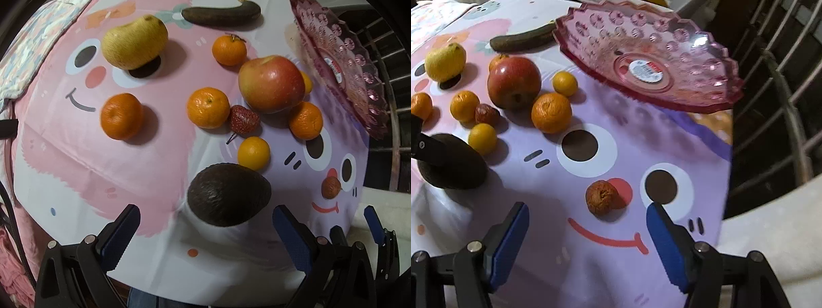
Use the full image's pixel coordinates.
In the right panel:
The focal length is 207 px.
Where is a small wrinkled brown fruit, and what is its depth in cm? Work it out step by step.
Pixel: (602, 197)
Endpoints: (593, 182), (608, 212)
Size in pixels = √((608 - 593)² + (212 - 182)²) = 34 px
Actual size ≈ 3.0 cm
Distance from the camera = focal length · actual size / size in pixels = 207 · 3.0 / 34 = 18.3 cm
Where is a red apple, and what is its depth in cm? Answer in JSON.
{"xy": [514, 83], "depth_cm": 20.0}
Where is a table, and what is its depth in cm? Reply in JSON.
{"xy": [620, 283], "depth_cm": 16.2}
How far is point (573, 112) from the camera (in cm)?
25.1
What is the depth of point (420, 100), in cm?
20.6
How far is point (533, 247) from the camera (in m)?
0.17
